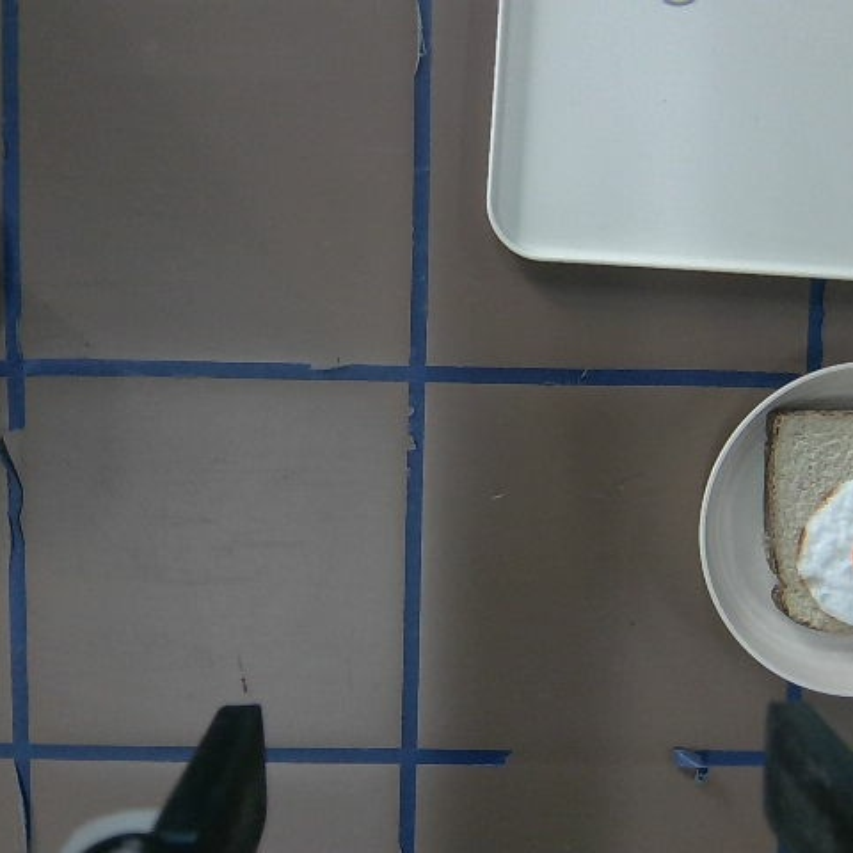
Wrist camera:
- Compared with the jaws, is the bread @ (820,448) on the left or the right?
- Pretty sure it's right.
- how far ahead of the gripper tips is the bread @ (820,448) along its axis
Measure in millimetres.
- Approx. 325 millimetres.
